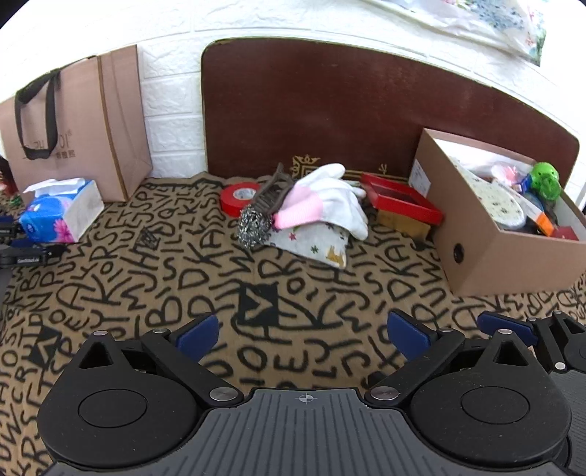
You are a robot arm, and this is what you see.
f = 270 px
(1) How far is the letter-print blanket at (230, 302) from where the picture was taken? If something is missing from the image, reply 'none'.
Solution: none
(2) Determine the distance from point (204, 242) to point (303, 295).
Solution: roughly 0.147 m
